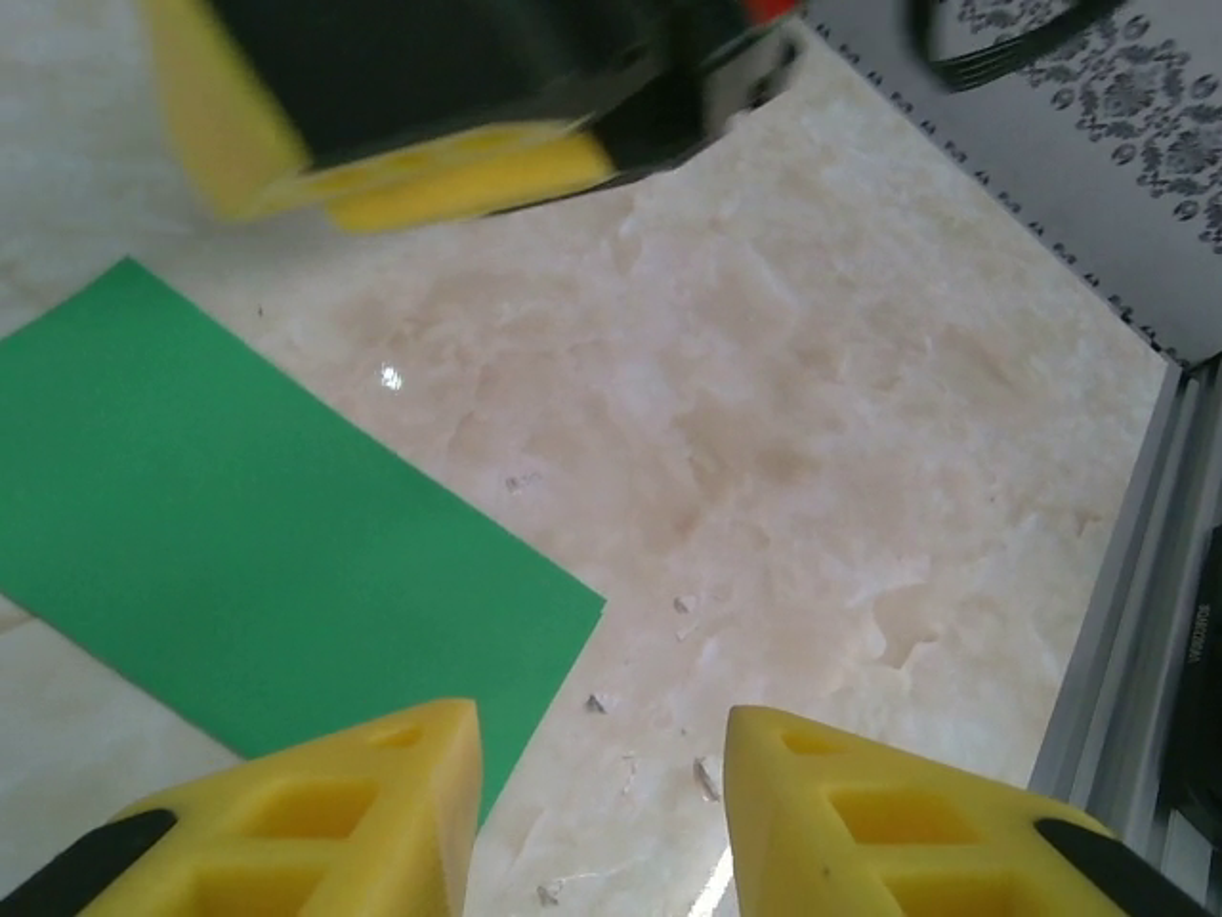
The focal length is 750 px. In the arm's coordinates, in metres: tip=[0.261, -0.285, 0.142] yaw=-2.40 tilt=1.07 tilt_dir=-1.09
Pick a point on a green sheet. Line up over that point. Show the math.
Green sheet: at (205, 526)
Going straight down, the gripper lands at: (384, 836)
Offset right in the picture ≈ -0.063 m
Offset up in the picture ≈ 0.077 m
Picture right, in the arm's axes = (cos(yaw), sin(yaw)) = (cos(-2.40), sin(-2.40)) = (-0.737, -0.675)
Picture up, in the arm's axes = (-sin(yaw), cos(yaw)) = (0.675, -0.737)
Move = offset right × picture right + offset up × picture up = -0.063 × (-0.737, -0.675) + 0.077 × (0.675, -0.737) = (0.098, -0.014) m
Goal = tip + move = (0.261, -0.285) + (0.098, -0.014) = (0.359, -0.299) m
Length of the move = √(0.098² + (-0.014)²) = 0.099 m
Lined up already (within 0.02 m)? 0.099 ≥ 0.02, so no
